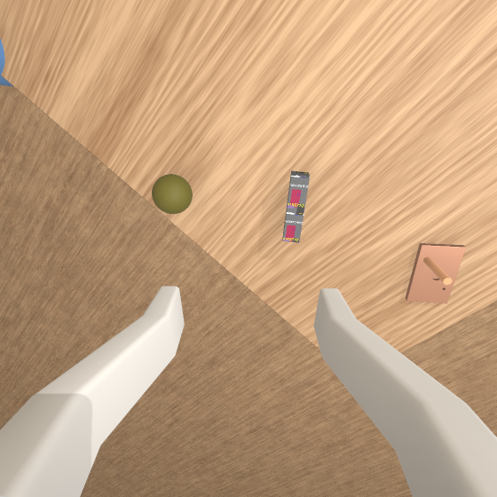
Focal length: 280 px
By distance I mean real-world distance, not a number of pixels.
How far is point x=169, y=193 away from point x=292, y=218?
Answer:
6.7 in
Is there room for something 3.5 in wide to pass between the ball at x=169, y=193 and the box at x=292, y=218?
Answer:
yes
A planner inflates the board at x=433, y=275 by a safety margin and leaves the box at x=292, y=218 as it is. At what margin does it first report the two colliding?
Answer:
6.9 in
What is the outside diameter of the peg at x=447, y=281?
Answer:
0.4 in
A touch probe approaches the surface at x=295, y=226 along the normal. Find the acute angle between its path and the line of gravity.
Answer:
0°
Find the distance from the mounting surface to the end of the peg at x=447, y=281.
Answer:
2.4 in
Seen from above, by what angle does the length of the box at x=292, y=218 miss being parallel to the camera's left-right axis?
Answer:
86°
